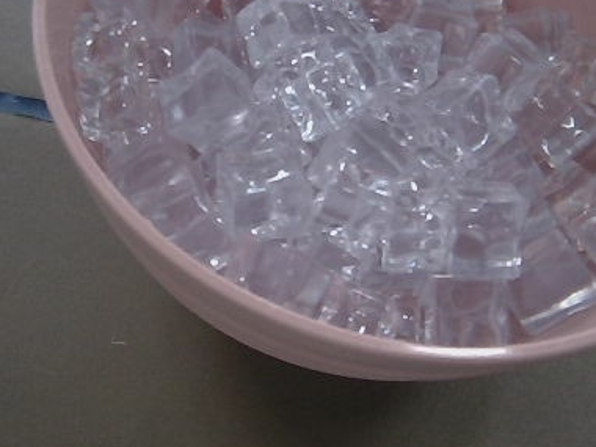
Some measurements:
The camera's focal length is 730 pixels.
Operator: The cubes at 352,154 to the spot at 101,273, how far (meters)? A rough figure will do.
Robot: 0.10
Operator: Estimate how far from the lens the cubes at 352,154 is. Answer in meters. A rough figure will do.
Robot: 0.22
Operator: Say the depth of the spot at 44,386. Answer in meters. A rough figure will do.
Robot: 0.23
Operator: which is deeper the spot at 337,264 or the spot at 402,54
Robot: spot at 402,54
